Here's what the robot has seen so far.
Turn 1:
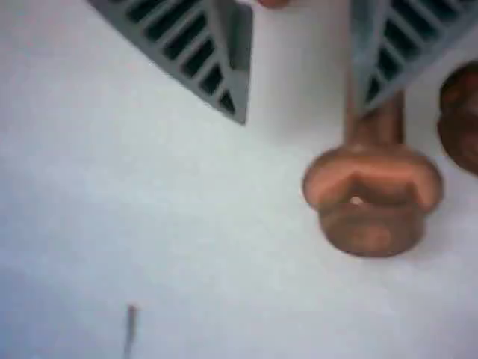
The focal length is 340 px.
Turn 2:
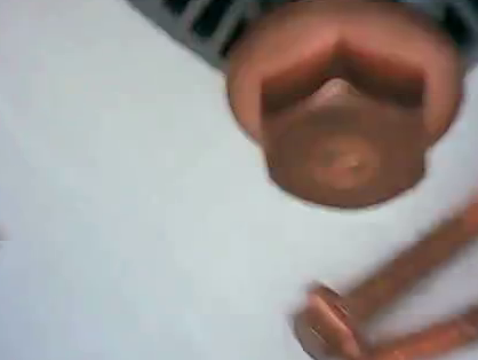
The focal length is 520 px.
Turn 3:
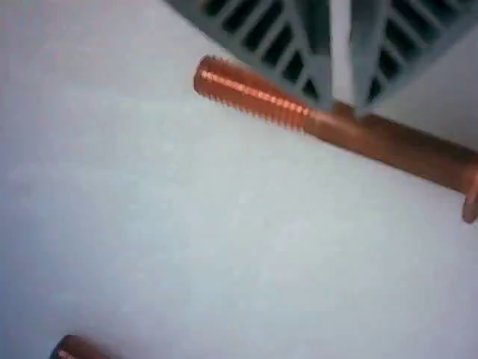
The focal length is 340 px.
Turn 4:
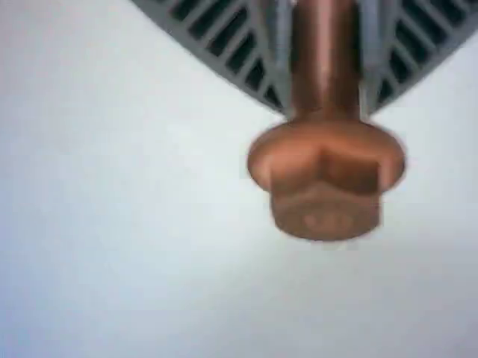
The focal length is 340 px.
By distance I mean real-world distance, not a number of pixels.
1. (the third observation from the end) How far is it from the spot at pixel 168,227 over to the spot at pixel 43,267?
2.9 in
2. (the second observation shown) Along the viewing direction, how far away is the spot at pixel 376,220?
10.1 in
